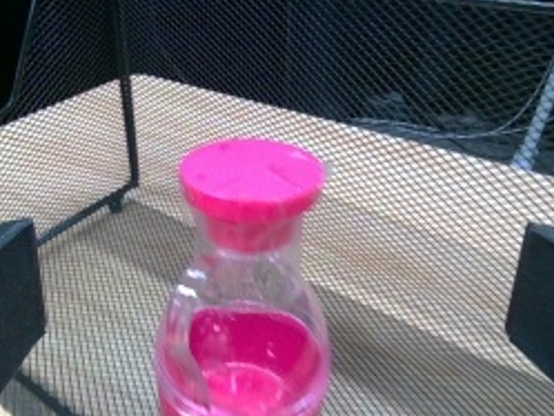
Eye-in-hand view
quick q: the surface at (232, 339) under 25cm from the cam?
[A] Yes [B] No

A

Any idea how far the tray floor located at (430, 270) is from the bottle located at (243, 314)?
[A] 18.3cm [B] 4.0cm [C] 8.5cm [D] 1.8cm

A

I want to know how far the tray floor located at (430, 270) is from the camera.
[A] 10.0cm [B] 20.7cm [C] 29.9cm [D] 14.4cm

C

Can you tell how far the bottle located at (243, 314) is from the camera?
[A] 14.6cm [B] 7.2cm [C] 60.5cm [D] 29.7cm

A

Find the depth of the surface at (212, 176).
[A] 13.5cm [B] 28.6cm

A

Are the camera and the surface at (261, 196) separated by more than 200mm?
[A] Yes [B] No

B

